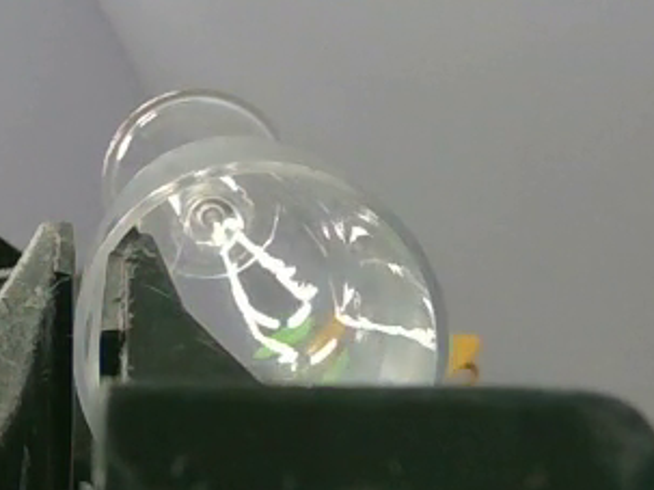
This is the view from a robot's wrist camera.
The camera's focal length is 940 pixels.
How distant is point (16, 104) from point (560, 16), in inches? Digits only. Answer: 22.1
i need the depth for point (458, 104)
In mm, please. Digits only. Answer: 804
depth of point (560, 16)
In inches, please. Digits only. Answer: 27.9
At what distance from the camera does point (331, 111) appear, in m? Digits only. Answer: 0.898
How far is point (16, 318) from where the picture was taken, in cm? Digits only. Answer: 10.0
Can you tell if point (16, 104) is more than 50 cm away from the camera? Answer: yes
